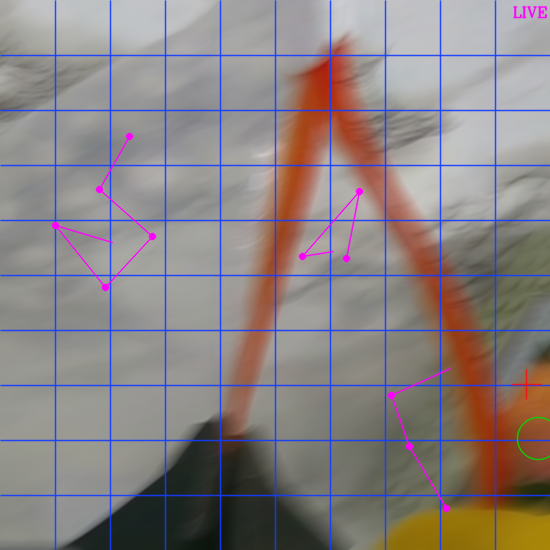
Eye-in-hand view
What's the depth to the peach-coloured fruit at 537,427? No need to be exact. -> 326 mm
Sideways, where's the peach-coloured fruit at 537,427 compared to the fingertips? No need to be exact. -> Right: 149 mm
